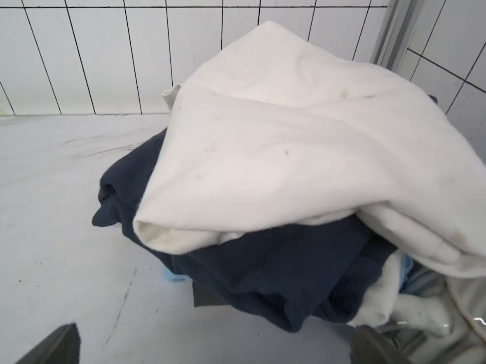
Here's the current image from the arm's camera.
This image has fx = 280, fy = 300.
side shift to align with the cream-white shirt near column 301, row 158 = 5 centimeters to the right
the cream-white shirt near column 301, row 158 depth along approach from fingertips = 8 centimeters
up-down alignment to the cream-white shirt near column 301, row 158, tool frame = 3 centimeters up
